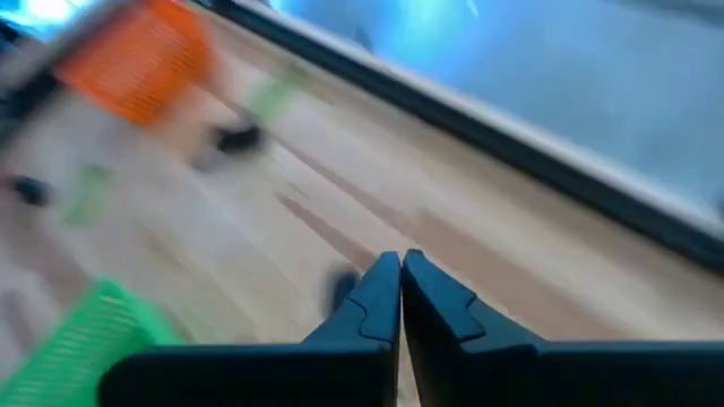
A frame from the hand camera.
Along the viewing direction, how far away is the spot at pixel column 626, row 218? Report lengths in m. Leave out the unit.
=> 0.257
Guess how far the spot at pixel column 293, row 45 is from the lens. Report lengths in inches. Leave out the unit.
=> 16.3
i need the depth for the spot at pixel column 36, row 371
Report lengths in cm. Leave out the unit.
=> 28.0
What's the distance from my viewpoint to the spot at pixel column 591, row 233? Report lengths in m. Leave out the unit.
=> 0.266
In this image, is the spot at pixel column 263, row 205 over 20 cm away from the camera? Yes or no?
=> Yes.
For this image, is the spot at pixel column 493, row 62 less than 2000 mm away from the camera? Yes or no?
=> Yes.
